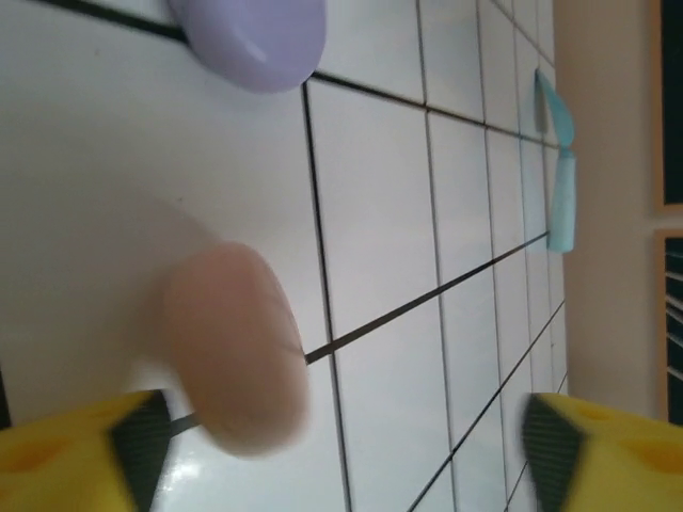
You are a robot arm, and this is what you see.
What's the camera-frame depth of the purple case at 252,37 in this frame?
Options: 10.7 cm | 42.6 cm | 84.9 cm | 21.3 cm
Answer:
10.7 cm
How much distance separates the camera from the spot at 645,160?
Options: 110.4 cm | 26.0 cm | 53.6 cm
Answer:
53.6 cm
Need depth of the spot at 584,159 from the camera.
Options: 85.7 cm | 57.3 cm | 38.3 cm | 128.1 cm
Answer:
57.3 cm
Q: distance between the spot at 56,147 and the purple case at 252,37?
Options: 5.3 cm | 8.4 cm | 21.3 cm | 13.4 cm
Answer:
5.3 cm
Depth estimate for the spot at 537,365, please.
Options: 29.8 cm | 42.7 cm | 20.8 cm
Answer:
42.7 cm
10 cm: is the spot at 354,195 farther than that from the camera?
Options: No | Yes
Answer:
Yes
